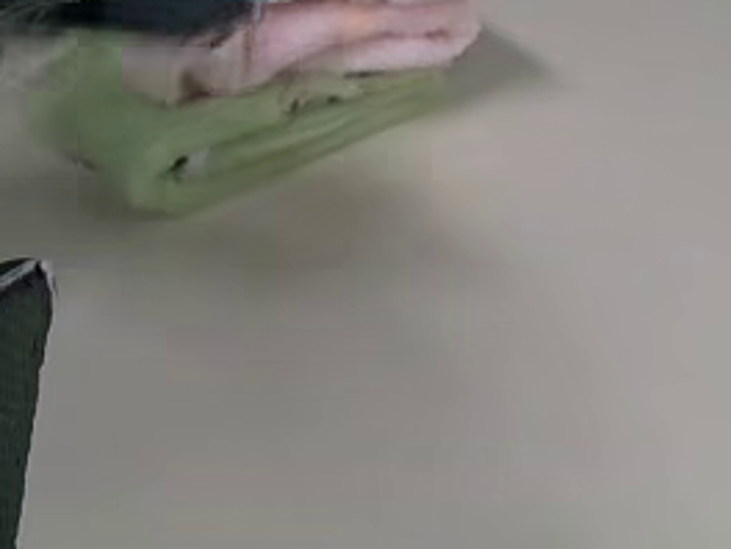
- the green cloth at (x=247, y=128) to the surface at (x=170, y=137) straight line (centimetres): 3.5
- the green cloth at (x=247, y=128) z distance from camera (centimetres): 44.8
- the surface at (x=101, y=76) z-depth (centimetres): 46.4
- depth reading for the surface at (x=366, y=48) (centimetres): 47.6
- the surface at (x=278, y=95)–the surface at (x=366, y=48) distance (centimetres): 4.9
